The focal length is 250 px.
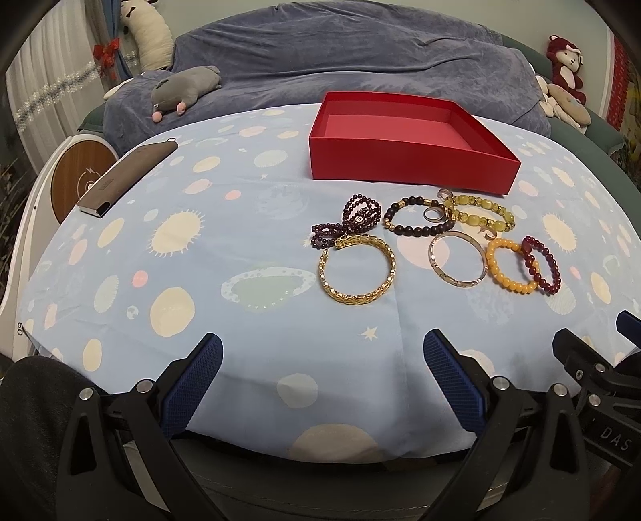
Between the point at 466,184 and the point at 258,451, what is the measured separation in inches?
12.14

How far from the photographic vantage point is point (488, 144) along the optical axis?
25.7cm

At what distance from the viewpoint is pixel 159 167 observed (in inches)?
13.72

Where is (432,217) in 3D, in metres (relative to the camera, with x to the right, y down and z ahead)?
(0.106, -0.041, 0.216)

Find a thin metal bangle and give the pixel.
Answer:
[456,280]

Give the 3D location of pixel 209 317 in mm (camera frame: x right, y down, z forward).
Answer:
(-84, 43, 169)

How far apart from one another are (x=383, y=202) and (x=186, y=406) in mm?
225

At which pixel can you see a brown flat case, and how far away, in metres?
(128,176), 0.318 metres

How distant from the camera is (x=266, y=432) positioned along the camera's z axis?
11.7 centimetres

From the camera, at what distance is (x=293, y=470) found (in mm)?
107

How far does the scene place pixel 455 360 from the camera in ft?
0.27

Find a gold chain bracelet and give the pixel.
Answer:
[356,298]

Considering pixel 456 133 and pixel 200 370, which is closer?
pixel 200 370

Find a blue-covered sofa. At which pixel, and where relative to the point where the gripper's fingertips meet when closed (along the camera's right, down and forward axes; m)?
(360, 72), offset (0.190, -0.941, 0.794)

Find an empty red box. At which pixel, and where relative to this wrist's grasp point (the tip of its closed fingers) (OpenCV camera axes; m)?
(408,160), offset (0.090, -0.137, 0.096)

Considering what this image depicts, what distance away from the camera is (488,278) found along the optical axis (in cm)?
17.0

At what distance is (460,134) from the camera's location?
0.34 metres

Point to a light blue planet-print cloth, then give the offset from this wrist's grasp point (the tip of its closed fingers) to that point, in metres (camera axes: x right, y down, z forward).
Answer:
[200,260], offset (-0.108, -0.035, 0.072)

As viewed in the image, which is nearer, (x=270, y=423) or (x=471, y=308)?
(x=270, y=423)

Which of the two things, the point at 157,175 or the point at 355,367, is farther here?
the point at 157,175

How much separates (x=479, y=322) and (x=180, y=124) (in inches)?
46.41

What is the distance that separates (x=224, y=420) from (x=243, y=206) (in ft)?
0.66

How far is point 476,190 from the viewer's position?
0.804ft
